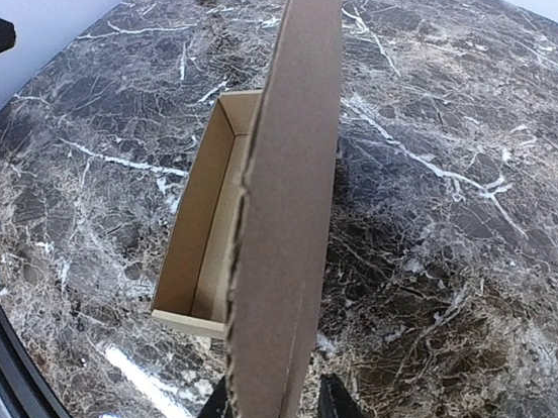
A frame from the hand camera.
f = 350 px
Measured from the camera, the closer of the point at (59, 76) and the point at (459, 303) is the point at (459, 303).
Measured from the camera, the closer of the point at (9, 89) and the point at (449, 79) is the point at (449, 79).
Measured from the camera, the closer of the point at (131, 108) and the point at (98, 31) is the point at (131, 108).
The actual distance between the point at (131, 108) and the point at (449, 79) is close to 349 millimeters.
